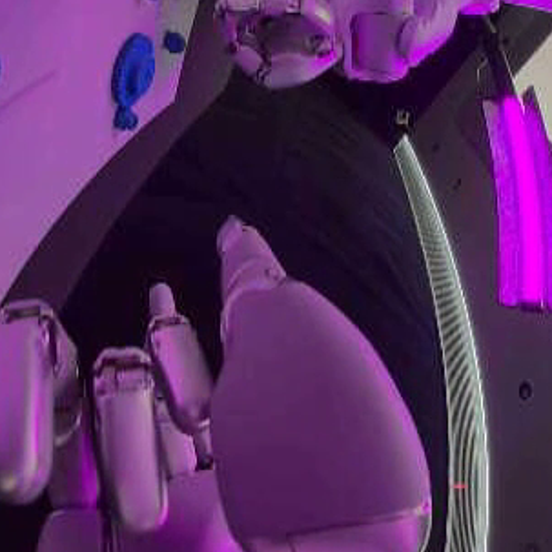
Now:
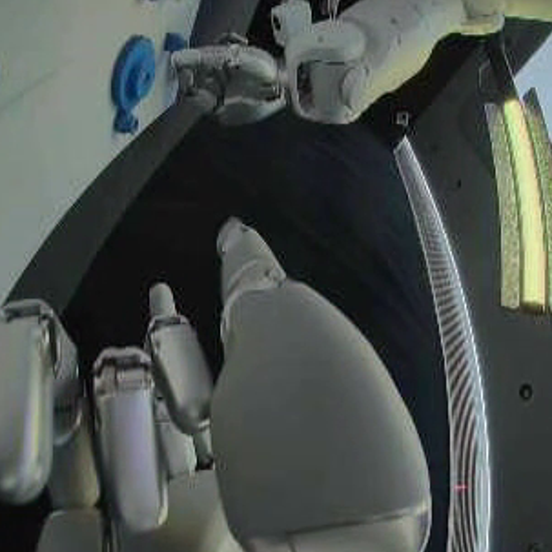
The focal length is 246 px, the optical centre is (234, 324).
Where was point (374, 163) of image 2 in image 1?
[373, 162]
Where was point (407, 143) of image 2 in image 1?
[406, 142]
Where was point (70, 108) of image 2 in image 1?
[69, 105]
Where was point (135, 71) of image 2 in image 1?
[135, 69]
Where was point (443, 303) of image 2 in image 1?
[443, 304]
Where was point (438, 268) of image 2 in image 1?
[437, 269]
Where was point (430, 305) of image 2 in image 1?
[430, 306]
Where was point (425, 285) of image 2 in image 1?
[425, 285]
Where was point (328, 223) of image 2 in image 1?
[328, 222]
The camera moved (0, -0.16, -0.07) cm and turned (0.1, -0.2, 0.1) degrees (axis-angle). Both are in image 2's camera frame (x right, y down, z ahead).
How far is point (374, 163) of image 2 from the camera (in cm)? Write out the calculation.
Same point in image 1: (373, 162)
Lens distortion: too large to triangulate
Estimated depth ≈ 153.3 cm
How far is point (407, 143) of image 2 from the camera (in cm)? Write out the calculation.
Same point in image 1: (406, 142)
Lens distortion: too large to triangulate
Estimated depth ≈ 178.2 cm
